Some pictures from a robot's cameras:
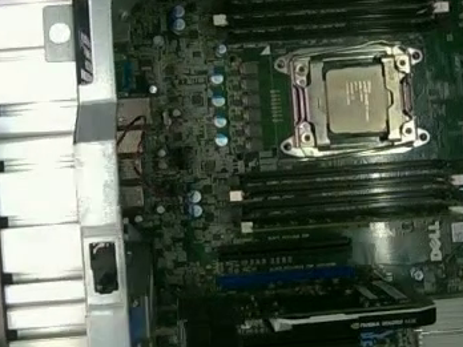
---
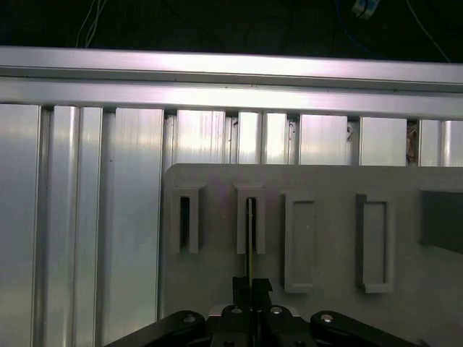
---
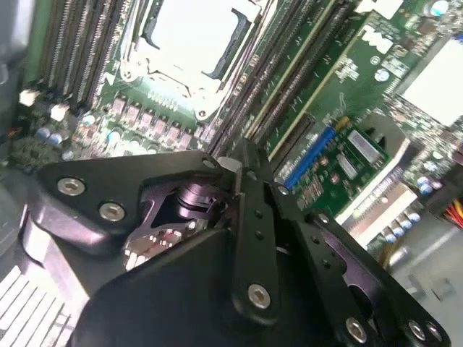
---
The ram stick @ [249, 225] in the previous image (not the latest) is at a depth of 159 millimeters.
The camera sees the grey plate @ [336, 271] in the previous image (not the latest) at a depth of 178 millimeters.
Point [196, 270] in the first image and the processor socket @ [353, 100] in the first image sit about 155 millimeters from each other.
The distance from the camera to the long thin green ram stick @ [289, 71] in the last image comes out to 188 millimeters.
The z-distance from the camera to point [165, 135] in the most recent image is 213 millimeters.
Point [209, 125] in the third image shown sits 210 millimeters from the camera.
